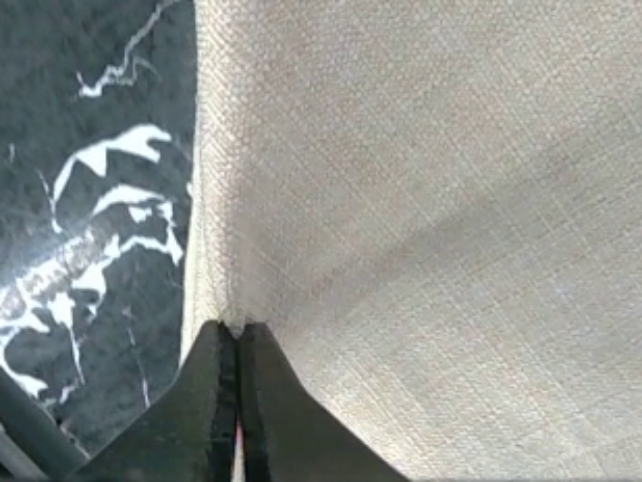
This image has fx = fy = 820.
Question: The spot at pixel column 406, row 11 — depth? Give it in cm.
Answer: It's roughly 13.0 cm from the lens.

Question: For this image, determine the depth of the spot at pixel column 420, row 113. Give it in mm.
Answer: Roughly 137 mm from the viewpoint.

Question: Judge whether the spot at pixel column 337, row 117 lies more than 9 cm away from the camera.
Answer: yes

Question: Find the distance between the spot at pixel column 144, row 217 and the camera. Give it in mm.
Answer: Depth: 177 mm.

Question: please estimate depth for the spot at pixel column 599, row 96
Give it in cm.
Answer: Depth: 13.3 cm.

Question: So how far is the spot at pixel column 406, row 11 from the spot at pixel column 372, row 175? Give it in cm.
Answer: Straight line: 2.9 cm.

